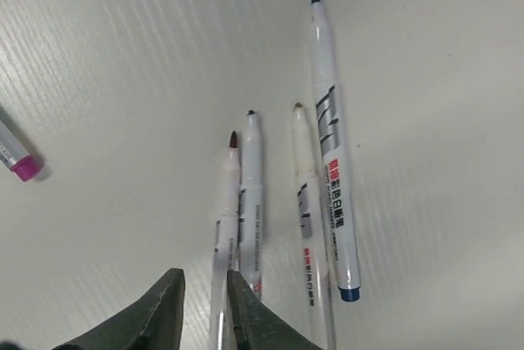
If every pixel's x is replaced by the image width minus x, which side of the blue-ended pen at x=332, y=178 does the red-ended pen at x=224, y=248 land on, right or left?
Answer: right
If the photo is rotated 90 degrees clockwise, which ends up farther right: the dark-tipped pen at x=251, y=192 or the red-ended pen at x=224, y=248?
Answer: the dark-tipped pen
If someone named the wrong side of the red-ended pen at x=224, y=248 for the pale-tipped pen at x=308, y=222 from the camera's view, which side would the error say: right or left?
Answer: left
